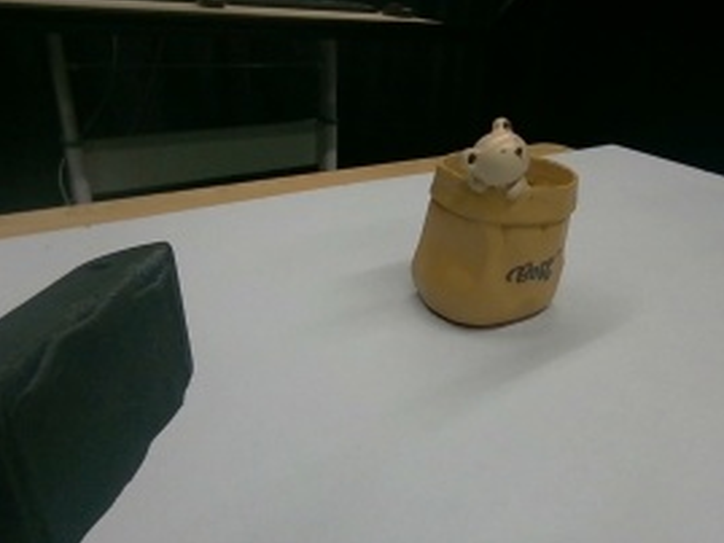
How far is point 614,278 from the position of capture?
0.369 m

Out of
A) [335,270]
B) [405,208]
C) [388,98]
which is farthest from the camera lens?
[388,98]

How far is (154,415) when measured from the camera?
84 millimetres

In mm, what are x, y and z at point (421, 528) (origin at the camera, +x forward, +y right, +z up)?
(191, 20, -86)

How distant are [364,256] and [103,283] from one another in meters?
0.311

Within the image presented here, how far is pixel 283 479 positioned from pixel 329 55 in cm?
172.9

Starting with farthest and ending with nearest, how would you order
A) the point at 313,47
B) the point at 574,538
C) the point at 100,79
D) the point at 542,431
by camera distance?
the point at 313,47, the point at 100,79, the point at 542,431, the point at 574,538

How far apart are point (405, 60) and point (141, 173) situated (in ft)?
3.911

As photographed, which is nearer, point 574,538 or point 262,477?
point 574,538

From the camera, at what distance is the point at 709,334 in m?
0.307

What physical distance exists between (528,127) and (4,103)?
1.468m

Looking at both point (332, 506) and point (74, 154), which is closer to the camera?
point (332, 506)

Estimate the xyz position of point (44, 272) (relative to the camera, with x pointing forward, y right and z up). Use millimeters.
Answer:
(354, -178, -1)

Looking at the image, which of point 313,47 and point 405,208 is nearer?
point 405,208

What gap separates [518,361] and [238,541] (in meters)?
0.154

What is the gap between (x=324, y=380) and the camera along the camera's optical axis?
0.869 feet

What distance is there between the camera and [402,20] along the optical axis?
1.510m

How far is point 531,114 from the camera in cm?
145.9

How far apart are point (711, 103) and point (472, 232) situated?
95.8 cm

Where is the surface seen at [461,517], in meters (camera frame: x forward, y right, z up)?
(0.195, 0.034, -0.084)

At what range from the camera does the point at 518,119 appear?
1.502 meters

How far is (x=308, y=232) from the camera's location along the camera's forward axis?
42.3 cm

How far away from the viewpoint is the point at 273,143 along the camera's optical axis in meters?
1.932
